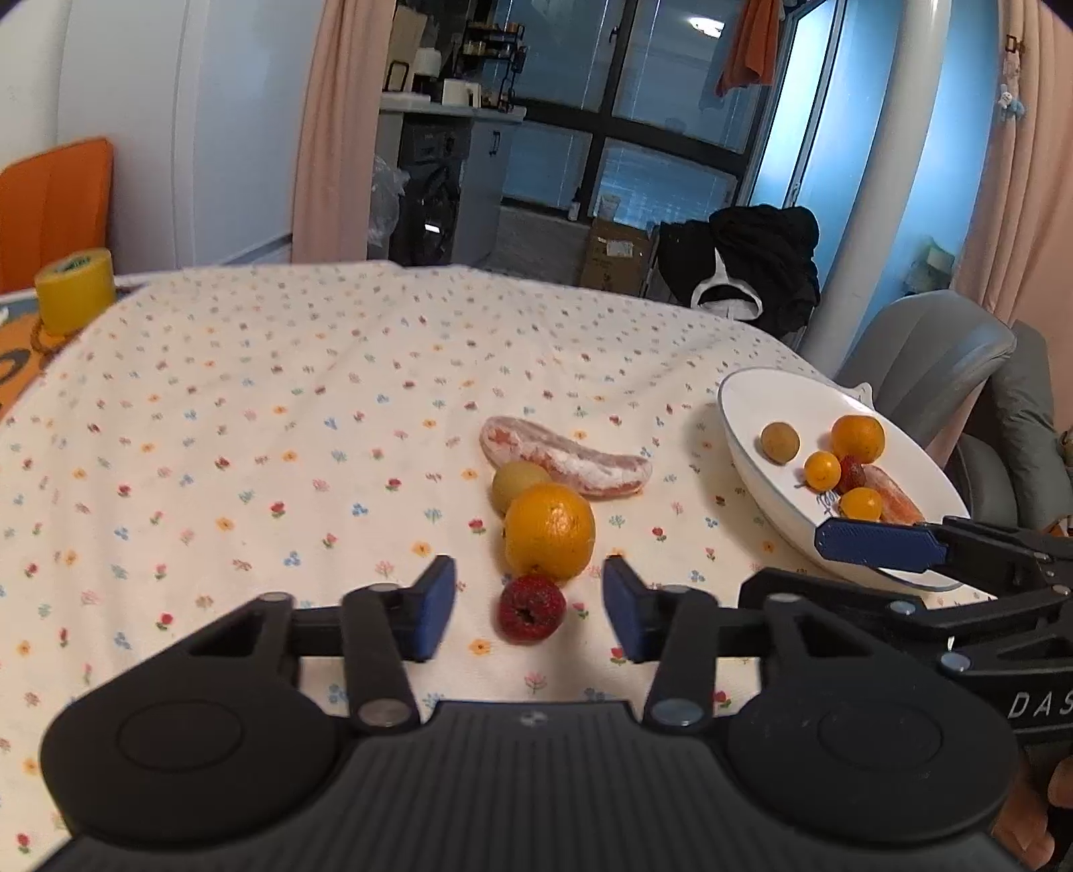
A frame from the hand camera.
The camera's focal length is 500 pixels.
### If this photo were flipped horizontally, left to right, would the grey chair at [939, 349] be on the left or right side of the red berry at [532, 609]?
Left

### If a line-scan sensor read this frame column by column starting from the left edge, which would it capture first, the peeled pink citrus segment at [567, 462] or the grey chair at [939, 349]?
The peeled pink citrus segment

